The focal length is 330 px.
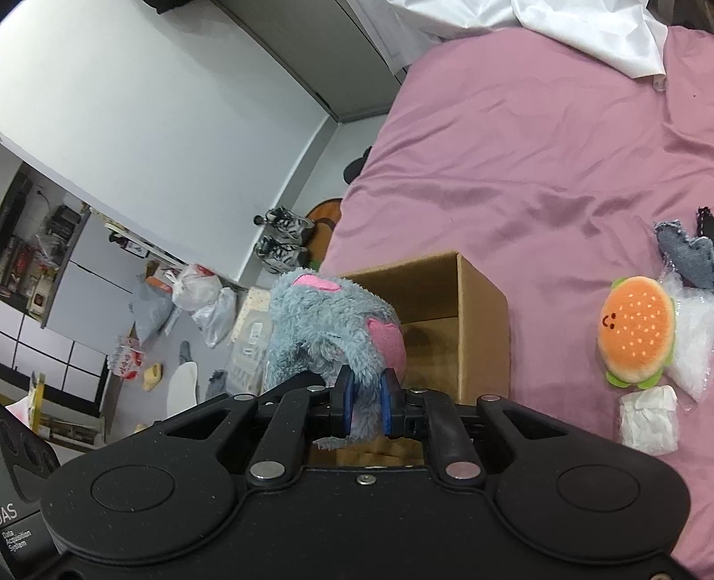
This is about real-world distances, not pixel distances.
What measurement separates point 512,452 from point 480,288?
0.127 m

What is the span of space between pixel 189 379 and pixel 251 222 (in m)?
0.727

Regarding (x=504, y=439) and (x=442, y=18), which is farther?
(x=442, y=18)

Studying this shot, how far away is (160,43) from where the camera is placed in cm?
76.2

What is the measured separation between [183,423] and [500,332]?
175 millimetres

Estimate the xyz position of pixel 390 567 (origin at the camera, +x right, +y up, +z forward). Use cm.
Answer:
(0.3, -3.8, 3.4)

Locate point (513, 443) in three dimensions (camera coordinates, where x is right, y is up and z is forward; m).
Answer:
(0.033, -0.033, 0.063)

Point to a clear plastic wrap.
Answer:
[692,330]

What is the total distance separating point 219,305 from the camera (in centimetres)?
118.5

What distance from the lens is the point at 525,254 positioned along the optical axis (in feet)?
0.780

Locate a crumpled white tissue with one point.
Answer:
(649,420)

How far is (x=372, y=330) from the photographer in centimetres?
13.8

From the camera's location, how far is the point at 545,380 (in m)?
0.197

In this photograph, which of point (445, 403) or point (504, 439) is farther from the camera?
point (445, 403)

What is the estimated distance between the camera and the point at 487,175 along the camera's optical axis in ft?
0.935

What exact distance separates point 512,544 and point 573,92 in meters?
0.393

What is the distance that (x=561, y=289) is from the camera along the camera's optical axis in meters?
0.211

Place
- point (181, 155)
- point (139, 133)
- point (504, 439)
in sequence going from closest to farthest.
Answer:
point (504, 439)
point (139, 133)
point (181, 155)

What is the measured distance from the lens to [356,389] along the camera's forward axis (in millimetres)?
124
